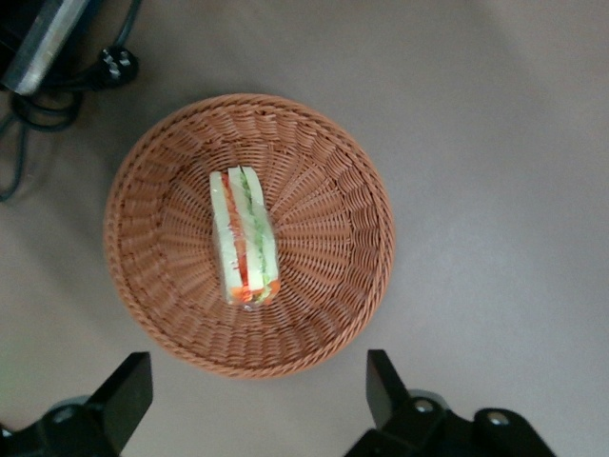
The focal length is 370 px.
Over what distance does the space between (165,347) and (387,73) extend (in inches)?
14.81

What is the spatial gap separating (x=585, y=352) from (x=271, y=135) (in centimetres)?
44.6

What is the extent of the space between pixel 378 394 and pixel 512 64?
40.1 centimetres

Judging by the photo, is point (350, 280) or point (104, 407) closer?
point (104, 407)

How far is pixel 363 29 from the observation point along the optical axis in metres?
0.387

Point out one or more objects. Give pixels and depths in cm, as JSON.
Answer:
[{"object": "sandwich", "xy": [244, 237], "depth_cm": 32.6}, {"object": "basket", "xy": [324, 161], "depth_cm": 38.9}]

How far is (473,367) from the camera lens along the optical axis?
0.444m

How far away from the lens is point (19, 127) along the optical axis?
1.337ft

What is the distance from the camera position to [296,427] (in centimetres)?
46.1

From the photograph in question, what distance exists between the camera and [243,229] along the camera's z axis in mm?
332

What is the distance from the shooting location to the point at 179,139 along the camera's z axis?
1.212 ft

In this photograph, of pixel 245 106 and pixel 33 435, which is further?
pixel 245 106

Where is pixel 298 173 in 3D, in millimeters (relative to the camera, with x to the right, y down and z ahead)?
(-9, -64, 400)

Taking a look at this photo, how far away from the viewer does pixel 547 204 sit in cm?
41.2

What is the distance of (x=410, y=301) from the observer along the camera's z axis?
1.418 feet

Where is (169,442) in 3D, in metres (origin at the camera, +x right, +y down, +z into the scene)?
(-0.175, 0.266, 0.467)

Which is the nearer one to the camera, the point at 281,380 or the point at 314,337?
the point at 314,337

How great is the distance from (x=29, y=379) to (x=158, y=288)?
0.731 ft
